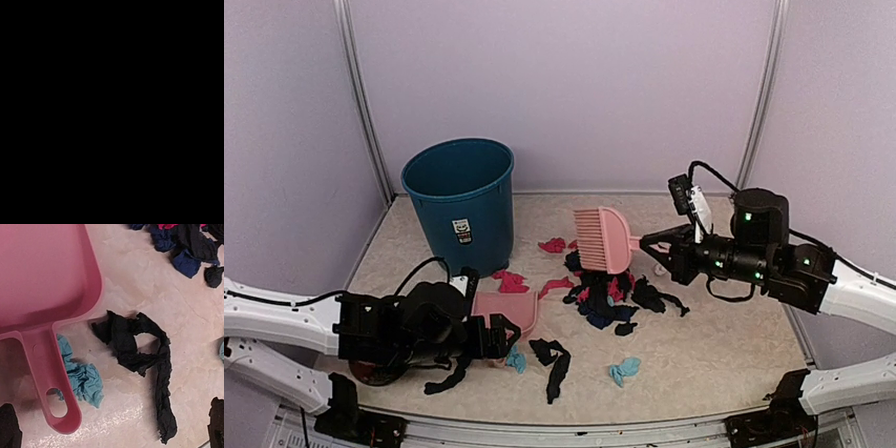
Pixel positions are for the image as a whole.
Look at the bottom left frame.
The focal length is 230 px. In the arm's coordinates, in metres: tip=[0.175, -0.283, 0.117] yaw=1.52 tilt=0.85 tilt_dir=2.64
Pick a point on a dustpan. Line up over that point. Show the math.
Dustpan: pixel (12, 262)
Where the gripper would land: (69, 399)
Offset right in the image ≈ -0.048 m
Offset up in the image ≈ 0.117 m
Image right, in the arm's axes = (cos(yaw), sin(yaw)) = (cos(1.52), sin(1.52)) = (0.051, 0.999)
Image up, in the arm's axes = (-sin(yaw), cos(yaw)) = (-0.999, 0.051)
Move = offset right × image right + offset up × image up = -0.048 × (0.051, 0.999) + 0.117 × (-0.999, 0.051) = (-0.119, -0.042) m
New position = tip + move = (0.175, -0.283) + (-0.119, -0.042) = (0.056, -0.325) m
Length of the move = √((-0.119)² + (-0.042)²) = 0.126 m
Lined up before the move (within 0.02 m)? 0.126 ≥ 0.02, so no
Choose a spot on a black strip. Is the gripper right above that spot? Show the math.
Black strip: pixel (140, 354)
Where the gripper would land: (69, 399)
Offset right in the image ≈ 0.072 m
Offset up in the image ≈ 0.035 m
Image right, in the arm's axes = (cos(yaw), sin(yaw)) = (cos(1.52), sin(1.52)) = (0.051, 0.999)
Image up, in the arm's axes = (-sin(yaw), cos(yaw)) = (-0.999, 0.051)
Move = offset right × image right + offset up × image up = 0.072 × (0.051, 0.999) + 0.035 × (-0.999, 0.051) = (-0.031, 0.074) m
New position = tip + move = (0.175, -0.283) + (-0.031, 0.074) = (0.144, -0.209) m
Length of the move = √((-0.031)² + 0.074²) = 0.080 m
Lined up (within 0.02 m)? 0.080 ≥ 0.02, so no
